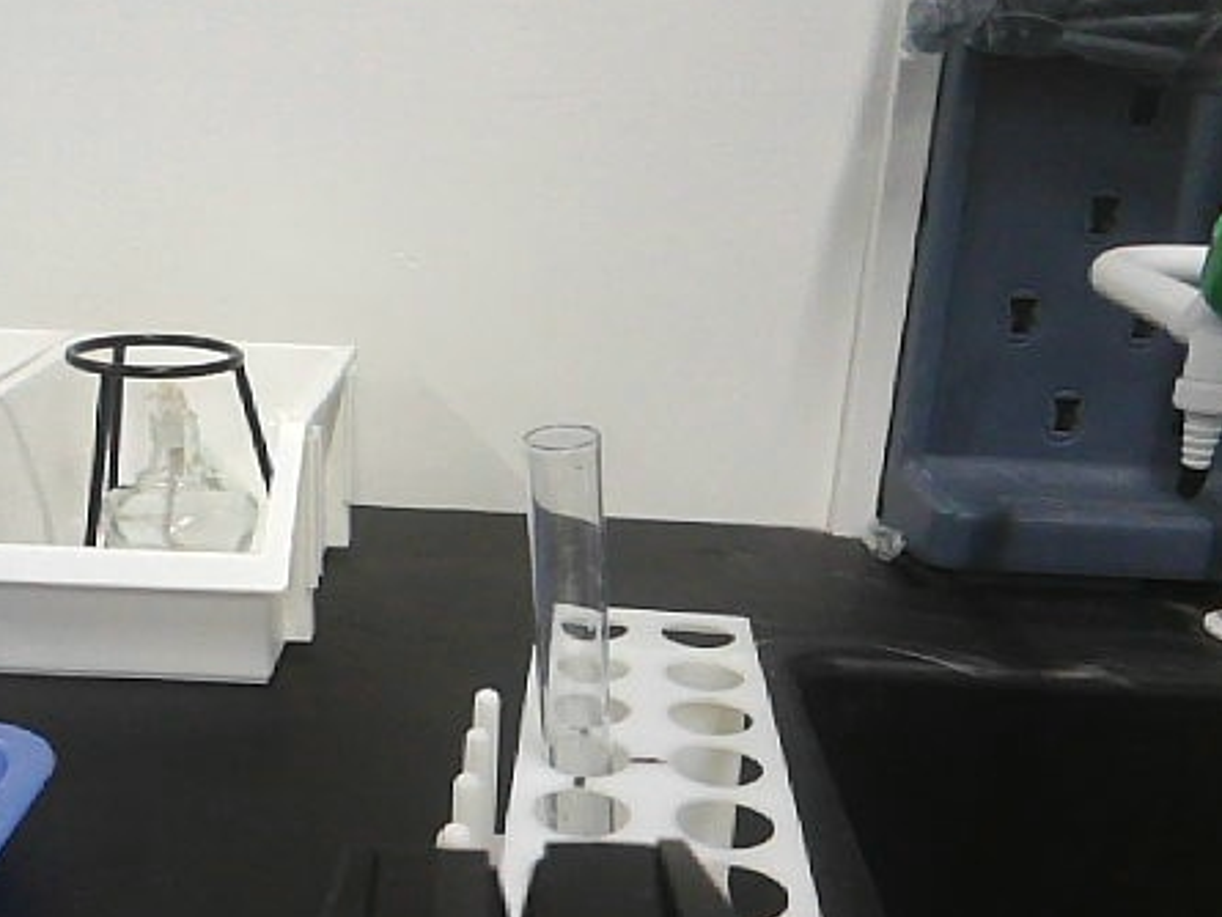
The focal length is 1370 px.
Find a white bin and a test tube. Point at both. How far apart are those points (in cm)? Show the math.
White bin: at (53, 602), depth ~ 58.0 cm
Test tube: at (564, 520), depth ~ 31.8 cm
Offset across the image ~ 20.8 cm
Depth offset = 58.0 - 31.8 = 26.2 cm
Distance = sqrt(offset across the image**2 + depth offset**2) = sqrt(20.8**2 + 26.2**2) = 33.5 cm
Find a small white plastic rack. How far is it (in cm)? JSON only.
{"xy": [698, 772], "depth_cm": 34.5}
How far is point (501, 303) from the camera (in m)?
0.804
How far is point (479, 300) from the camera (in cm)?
80.4
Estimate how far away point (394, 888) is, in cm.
10.6
